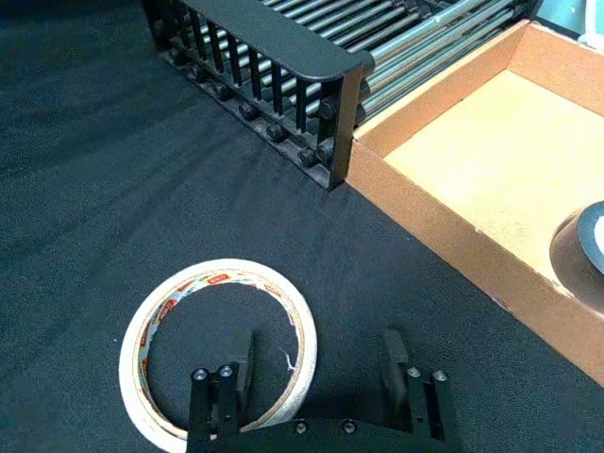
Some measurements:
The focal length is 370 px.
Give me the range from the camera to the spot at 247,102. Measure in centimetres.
26.9 centimetres

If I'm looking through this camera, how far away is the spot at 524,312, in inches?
7.3 inches

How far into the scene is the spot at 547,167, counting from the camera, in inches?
9.8 inches

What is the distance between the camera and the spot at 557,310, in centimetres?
16.8 centimetres

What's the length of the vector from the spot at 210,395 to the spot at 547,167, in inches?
9.9 inches

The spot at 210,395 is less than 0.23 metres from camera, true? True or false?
True

